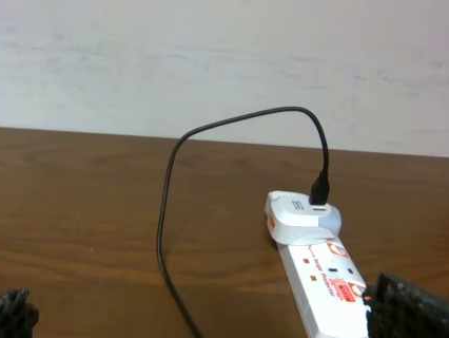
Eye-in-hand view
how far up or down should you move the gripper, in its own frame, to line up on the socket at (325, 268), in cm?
12.5 down
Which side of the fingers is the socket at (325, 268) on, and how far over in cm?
12.4 to the right
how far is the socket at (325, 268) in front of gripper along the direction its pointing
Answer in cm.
18.3
